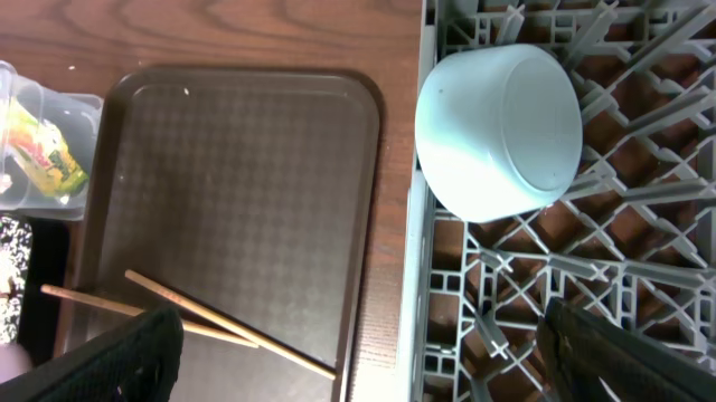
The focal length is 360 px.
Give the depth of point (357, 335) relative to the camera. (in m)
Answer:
0.323 m
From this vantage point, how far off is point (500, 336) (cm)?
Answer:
27.9 cm
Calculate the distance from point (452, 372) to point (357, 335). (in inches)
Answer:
3.3 in
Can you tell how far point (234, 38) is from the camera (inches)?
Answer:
14.9 in
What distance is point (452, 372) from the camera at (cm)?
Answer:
29.4 cm
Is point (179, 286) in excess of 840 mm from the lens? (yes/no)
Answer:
no
